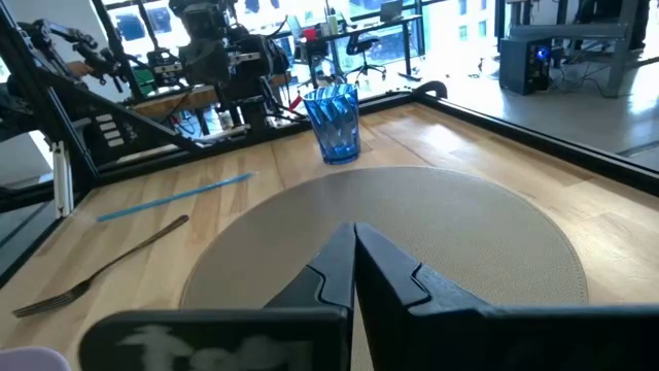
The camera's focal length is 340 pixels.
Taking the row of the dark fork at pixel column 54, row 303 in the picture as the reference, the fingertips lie above it.
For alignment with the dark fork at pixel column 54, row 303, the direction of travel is left.
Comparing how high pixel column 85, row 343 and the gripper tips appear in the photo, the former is lower.
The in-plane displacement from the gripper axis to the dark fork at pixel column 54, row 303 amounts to 0.311 m to the left and 0.196 m down.
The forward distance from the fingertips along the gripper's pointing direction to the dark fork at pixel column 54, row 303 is 0.195 m.
